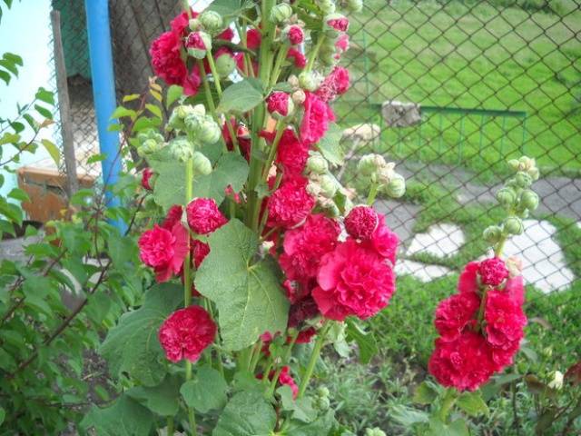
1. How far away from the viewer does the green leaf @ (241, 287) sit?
133.4 centimetres
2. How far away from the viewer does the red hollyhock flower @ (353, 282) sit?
129.1 centimetres
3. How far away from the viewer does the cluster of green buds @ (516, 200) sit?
146.7 centimetres
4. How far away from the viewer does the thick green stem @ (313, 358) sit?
146.8 centimetres
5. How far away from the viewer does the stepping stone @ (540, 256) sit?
341.7 centimetres
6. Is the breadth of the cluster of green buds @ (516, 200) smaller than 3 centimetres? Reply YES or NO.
NO
